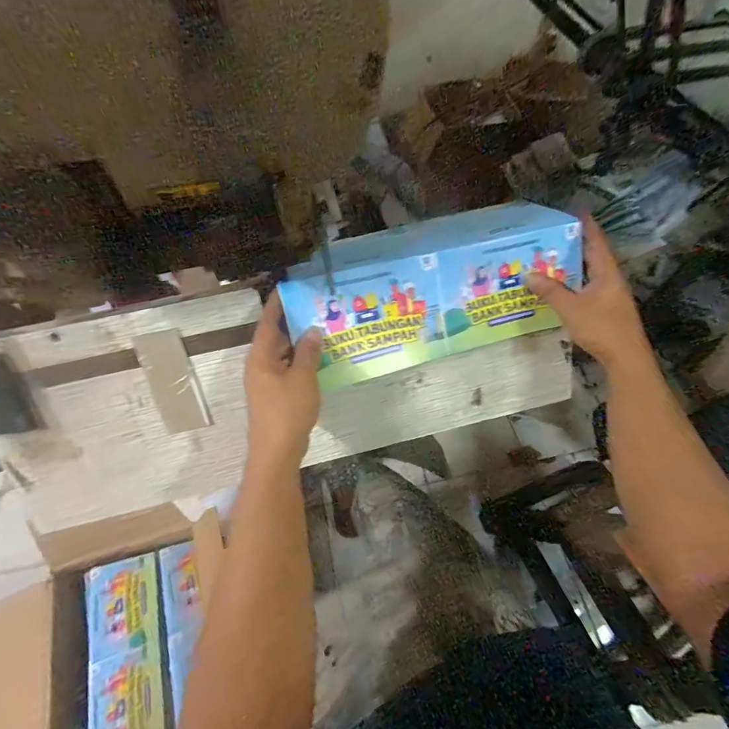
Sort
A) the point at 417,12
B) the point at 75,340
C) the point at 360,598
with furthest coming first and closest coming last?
1. the point at 417,12
2. the point at 360,598
3. the point at 75,340

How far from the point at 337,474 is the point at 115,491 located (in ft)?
2.248

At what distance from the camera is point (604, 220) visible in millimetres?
981

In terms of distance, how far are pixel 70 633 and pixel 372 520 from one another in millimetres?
607

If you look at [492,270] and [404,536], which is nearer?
[492,270]

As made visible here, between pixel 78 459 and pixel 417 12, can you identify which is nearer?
pixel 78 459

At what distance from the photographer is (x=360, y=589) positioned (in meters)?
0.519

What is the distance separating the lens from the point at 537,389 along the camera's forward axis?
1.496 feet

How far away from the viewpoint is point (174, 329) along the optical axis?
37.1 centimetres

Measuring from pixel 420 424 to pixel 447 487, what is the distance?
0.744 metres

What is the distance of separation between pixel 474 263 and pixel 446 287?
0.116 feet

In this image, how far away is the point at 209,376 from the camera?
395 millimetres

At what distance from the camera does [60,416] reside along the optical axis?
14.77 inches

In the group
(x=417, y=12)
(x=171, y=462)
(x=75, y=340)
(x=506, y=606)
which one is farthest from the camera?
(x=417, y=12)

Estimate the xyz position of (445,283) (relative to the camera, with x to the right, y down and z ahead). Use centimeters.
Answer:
(8.2, -8.2, 38.9)

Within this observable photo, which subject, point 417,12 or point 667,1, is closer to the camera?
point 667,1

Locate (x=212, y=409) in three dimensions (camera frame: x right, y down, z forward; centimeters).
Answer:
(-15.6, 4.6, 40.1)

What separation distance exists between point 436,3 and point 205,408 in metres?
1.957

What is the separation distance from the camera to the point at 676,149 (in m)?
0.756

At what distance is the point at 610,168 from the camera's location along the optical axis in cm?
91.4

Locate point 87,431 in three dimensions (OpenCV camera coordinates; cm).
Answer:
(-27.2, 6.6, 38.3)

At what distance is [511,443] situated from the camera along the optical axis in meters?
1.152

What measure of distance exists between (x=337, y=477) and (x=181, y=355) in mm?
748
